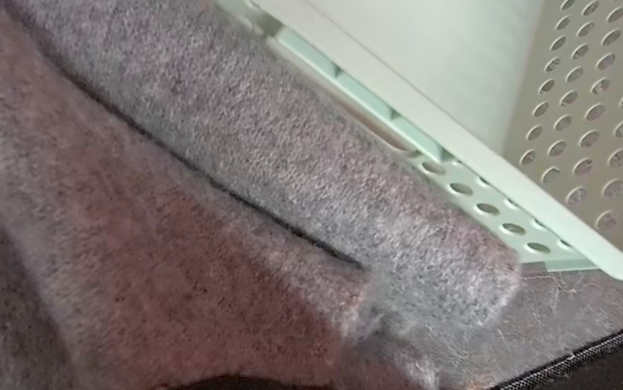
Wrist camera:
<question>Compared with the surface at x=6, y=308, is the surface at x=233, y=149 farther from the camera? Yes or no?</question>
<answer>Yes</answer>
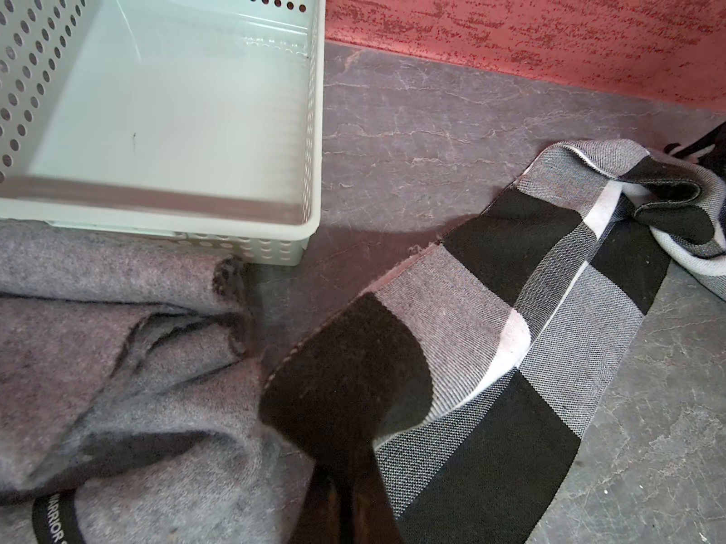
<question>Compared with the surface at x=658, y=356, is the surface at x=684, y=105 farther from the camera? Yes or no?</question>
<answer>Yes</answer>
